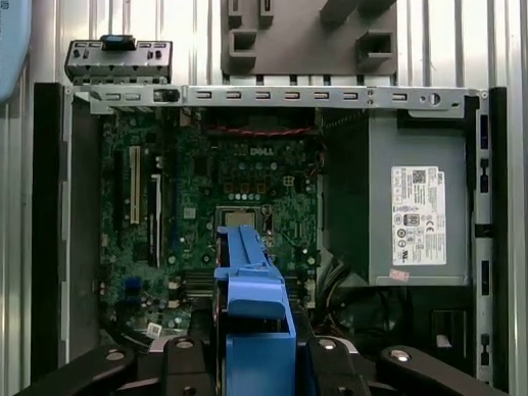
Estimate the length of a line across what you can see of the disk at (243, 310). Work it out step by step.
True size ≈ 2.4 cm
Edges: (214, 310), (291, 310)
Apparent size = 291 - 214 = 77 px
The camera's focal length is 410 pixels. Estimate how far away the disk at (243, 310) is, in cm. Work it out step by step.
Distance from the camera = focal length · true size / apparent size = 410 · 2.4 / 77 = 12.8 cm
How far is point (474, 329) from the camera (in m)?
0.31
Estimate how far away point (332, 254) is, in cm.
46.5
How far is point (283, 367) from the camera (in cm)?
11.6
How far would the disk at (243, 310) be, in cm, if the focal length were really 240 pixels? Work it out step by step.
Distance from the camera = focal length · true size / apparent size = 240 · 2.4 / 77 = 7.5 cm
